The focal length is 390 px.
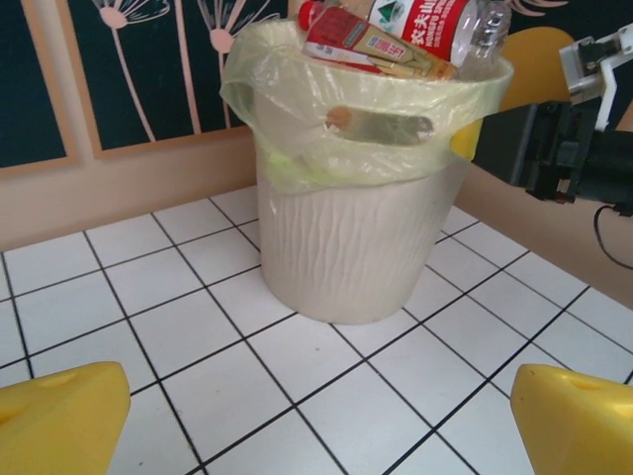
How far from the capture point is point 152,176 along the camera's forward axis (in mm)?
611

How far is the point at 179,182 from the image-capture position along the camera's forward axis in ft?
2.119

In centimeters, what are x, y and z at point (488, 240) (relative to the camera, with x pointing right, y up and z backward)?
(29.7, -0.2, -66.9)

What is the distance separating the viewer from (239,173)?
71.4 centimetres

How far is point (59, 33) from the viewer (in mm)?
448

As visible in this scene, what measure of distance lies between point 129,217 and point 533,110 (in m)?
0.570

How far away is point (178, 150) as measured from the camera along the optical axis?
61.6 cm

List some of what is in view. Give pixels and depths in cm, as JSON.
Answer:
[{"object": "bin", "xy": [366, 237], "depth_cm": 37.5}]

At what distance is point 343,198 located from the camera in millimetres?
347

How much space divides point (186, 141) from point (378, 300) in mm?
392

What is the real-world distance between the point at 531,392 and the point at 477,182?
0.745 meters

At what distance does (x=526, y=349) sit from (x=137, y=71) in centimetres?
62.0

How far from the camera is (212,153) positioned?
0.658 metres

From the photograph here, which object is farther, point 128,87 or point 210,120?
point 210,120

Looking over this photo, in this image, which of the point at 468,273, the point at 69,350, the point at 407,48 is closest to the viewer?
the point at 407,48

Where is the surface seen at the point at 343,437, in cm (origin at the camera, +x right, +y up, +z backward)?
(2.8, -18.9, -37.1)

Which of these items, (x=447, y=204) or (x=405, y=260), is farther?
(x=405, y=260)

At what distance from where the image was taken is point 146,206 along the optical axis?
630 millimetres
